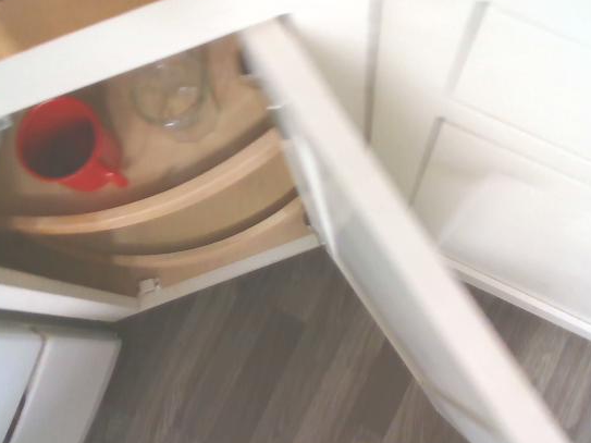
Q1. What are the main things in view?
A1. A red mug, a clear glass container, a white cabinet with wooden shelves, and a wood-look floor

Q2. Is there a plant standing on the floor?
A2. No, there is no plant on the floor.

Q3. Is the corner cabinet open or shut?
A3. Open

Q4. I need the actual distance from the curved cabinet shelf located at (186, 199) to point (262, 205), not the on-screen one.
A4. 332 mm

